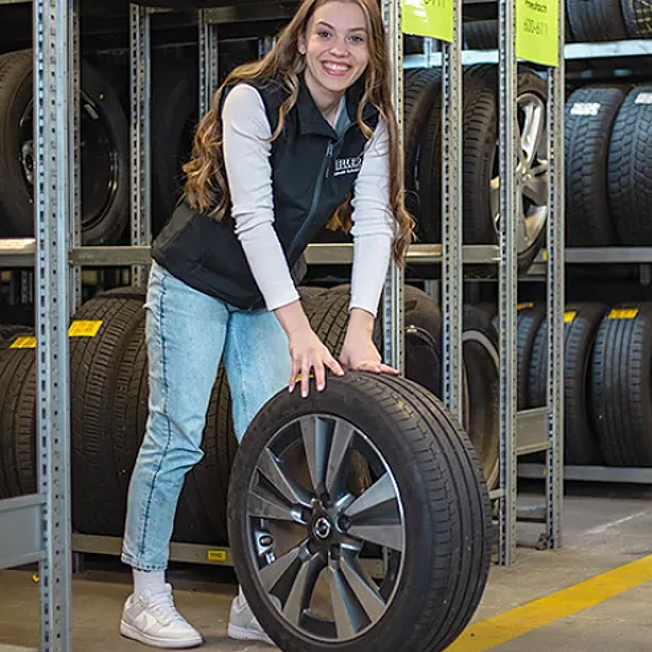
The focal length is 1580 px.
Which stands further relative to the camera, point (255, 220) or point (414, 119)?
point (414, 119)

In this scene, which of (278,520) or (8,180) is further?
(8,180)

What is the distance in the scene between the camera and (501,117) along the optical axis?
5.84 metres

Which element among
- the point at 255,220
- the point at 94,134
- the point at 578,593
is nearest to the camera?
the point at 255,220

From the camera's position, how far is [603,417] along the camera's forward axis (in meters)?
7.60

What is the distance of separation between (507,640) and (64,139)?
1991mm

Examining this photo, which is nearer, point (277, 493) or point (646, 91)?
point (277, 493)

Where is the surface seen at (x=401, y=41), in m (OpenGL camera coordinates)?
(0.24, 0.91, -5.07)

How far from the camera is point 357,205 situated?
4403mm

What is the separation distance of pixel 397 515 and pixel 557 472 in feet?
7.72

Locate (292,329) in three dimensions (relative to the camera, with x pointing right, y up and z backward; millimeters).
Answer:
(-86, -10, -4113)

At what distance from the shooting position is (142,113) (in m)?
6.62

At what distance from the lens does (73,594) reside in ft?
17.7

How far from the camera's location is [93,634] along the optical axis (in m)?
4.75

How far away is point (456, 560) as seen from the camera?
396cm

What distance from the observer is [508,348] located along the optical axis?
19.3 ft

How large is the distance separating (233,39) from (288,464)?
2911mm

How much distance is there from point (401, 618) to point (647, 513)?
3.45 meters

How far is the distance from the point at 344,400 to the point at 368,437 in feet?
0.40

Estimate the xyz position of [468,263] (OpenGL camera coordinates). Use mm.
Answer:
(534, 233, -5918)

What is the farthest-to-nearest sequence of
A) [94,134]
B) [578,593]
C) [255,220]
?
[94,134] → [578,593] → [255,220]

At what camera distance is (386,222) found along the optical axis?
439 centimetres

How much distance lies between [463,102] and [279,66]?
1.87 metres
